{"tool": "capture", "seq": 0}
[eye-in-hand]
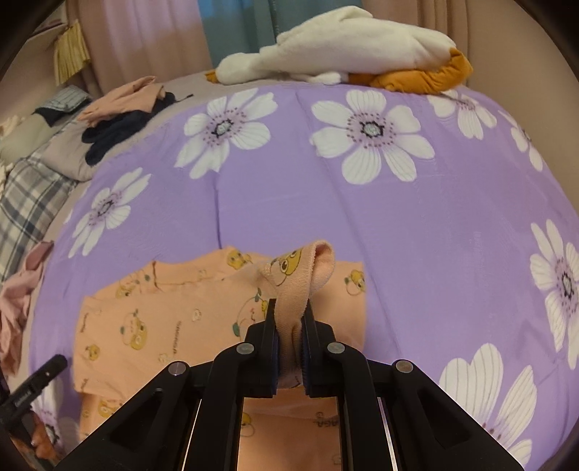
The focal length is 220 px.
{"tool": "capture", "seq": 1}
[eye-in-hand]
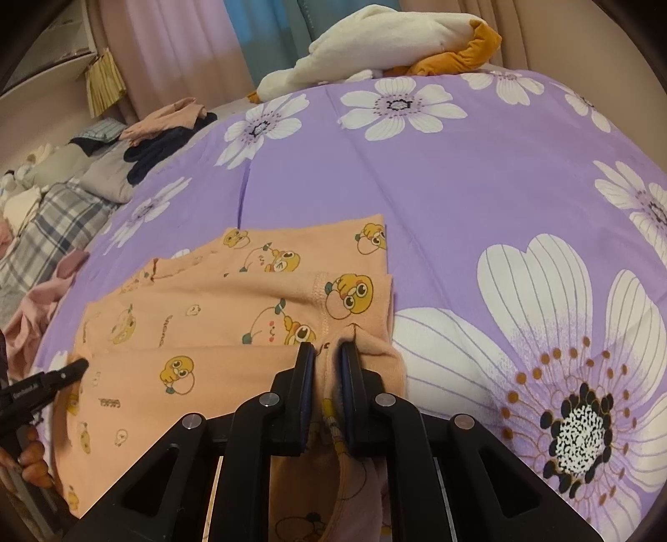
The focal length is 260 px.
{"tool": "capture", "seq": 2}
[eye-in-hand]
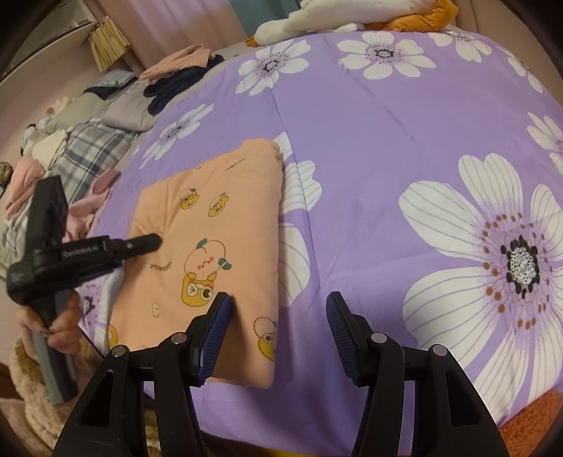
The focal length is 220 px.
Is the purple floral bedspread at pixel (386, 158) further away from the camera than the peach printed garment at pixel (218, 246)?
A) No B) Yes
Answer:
B) Yes
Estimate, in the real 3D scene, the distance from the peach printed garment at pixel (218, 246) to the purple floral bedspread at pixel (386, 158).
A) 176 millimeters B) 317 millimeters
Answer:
A) 176 millimeters
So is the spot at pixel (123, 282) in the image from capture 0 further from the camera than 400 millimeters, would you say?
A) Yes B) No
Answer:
B) No
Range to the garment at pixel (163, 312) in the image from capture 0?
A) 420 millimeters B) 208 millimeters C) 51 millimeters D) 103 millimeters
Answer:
B) 208 millimeters
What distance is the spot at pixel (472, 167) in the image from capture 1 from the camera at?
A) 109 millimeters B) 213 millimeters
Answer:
B) 213 millimeters
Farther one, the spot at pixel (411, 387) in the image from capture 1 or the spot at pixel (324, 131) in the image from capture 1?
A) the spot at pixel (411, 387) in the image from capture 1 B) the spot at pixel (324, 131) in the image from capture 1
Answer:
B) the spot at pixel (324, 131) in the image from capture 1
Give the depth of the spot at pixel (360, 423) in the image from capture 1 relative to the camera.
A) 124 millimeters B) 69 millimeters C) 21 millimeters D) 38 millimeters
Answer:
B) 69 millimeters
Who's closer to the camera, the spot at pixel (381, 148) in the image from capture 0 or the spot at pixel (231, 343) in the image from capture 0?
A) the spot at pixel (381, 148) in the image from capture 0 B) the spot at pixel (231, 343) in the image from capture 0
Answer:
B) the spot at pixel (231, 343) in the image from capture 0
